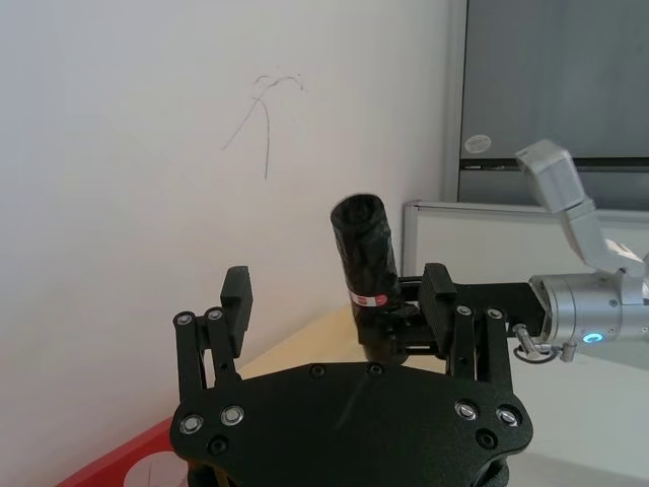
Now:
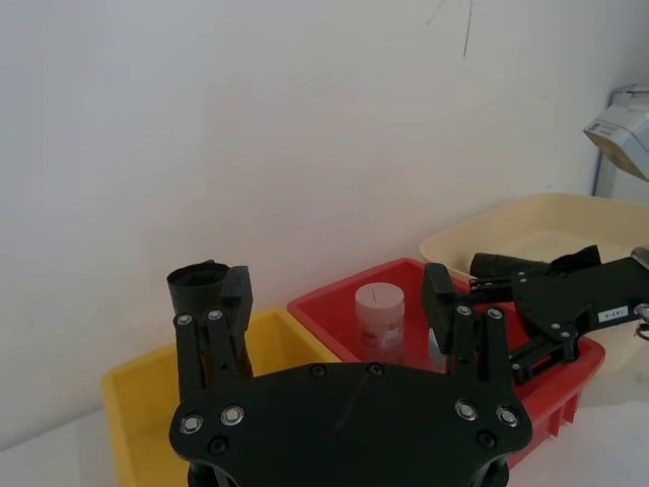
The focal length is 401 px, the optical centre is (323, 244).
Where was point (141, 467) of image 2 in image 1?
out of view
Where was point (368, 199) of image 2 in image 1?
[164, 332]
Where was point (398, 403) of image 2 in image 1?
on the gripper
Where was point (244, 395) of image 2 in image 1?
on the gripper
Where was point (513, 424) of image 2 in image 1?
on the gripper
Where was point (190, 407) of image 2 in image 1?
on the gripper
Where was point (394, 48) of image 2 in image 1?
[191, 172]
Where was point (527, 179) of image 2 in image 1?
[343, 288]
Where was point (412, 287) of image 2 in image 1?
hidden
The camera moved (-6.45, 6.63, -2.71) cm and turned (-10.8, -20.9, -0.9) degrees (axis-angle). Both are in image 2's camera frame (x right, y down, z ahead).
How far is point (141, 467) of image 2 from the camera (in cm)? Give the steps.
Match in image 1: out of view, so can't triangulate
Estimated depth ≈ 33.1 cm
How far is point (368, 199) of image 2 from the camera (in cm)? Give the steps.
Match in image 1: (164, 332)
Lens distortion: small
Corrected for the turn = (164, 332) rotated by (10.8, 20.9, 0.9) degrees = (319, 250)
Disparity in y = 250 - 199 = 51 px
Pixels from centre = 250 - 244 = 6 px
Depth = (focal length · move down - pixels from centre · move ahead) / disparity = (401 · 6.63 - 6 · (-2.71)) / 51 = (2658.63 - (-16.26)) / 51 = 2674.89 / 51 = 52.4 cm
